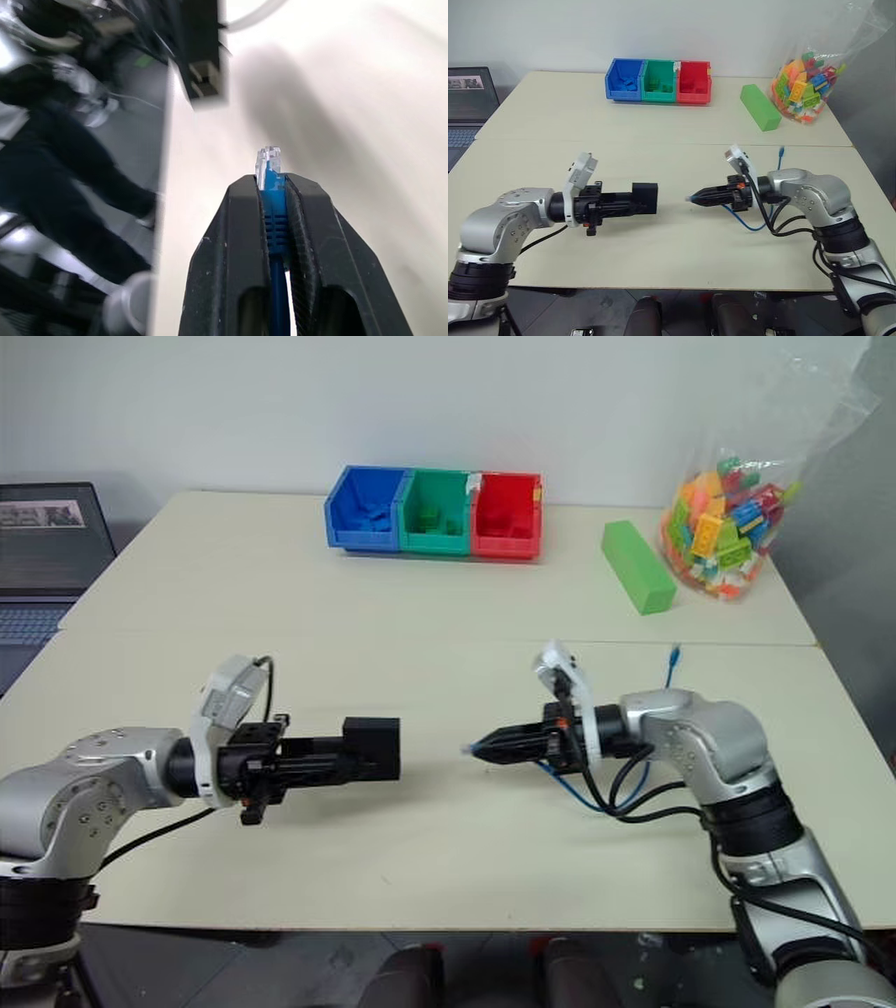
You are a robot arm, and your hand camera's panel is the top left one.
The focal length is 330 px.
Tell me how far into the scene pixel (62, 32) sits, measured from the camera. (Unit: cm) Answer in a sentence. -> Pixel (62, 32) has a depth from the camera of 28.0cm.
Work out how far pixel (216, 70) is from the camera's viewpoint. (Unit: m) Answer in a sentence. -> The distance between the lens and pixel (216, 70) is 0.157m.
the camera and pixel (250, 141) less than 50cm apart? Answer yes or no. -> yes
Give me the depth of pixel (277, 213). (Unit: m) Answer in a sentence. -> Pixel (277, 213) sits 0.085m from the camera.
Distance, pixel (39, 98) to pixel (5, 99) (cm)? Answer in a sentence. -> The segment joining pixel (39, 98) and pixel (5, 99) has a length of 2.7cm.
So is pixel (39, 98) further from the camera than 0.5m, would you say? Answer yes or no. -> no
